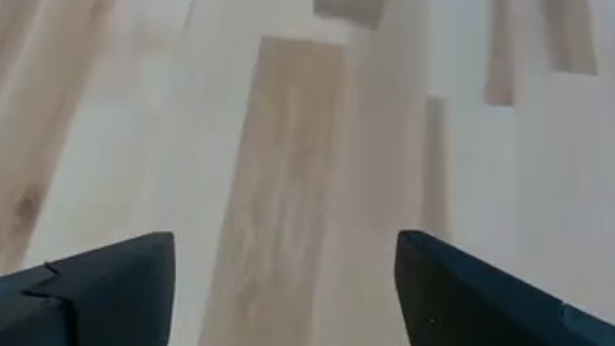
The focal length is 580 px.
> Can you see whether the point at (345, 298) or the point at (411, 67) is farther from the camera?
point at (411, 67)
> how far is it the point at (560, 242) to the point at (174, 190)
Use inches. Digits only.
7.2
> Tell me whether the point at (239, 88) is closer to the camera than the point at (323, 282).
No
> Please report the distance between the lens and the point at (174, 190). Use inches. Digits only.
11.0
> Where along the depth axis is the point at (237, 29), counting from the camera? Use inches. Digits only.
12.7
